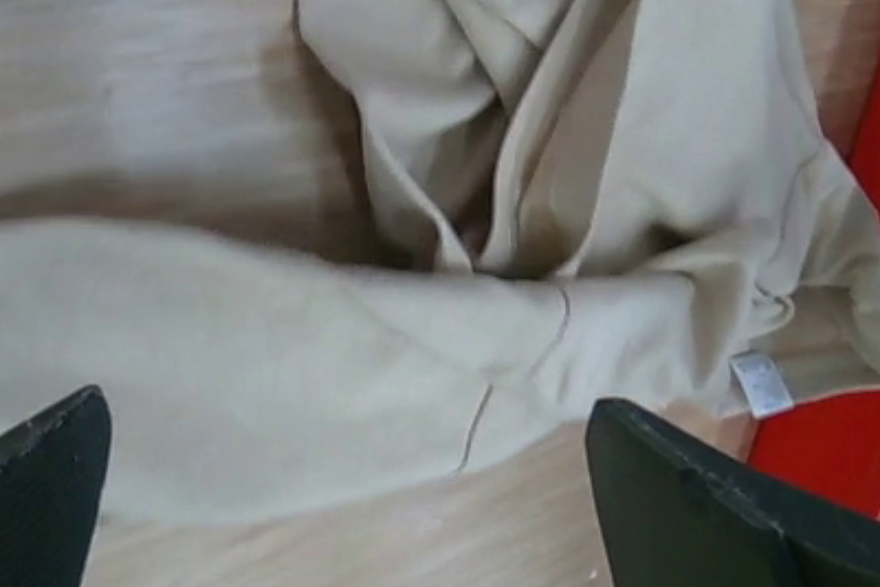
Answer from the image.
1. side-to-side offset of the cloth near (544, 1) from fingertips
2.1 in to the right, approximately.
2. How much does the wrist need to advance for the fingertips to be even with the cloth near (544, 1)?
That'd be 5.4 in.
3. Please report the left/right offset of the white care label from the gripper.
I'd say 7.0 in to the right.
